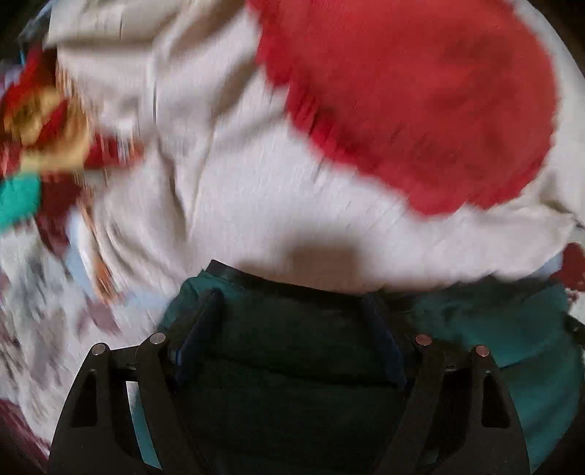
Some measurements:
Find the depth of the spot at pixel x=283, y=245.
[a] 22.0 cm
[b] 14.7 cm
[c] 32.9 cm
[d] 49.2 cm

a

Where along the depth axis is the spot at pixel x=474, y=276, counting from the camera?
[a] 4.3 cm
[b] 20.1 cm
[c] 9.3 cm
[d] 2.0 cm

b

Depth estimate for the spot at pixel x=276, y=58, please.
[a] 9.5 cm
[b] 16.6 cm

b

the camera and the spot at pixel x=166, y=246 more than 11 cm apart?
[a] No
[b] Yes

b

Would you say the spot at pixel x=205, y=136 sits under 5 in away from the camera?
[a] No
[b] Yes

a

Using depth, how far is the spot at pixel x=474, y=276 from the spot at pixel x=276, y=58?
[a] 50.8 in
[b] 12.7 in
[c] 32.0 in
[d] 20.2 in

b

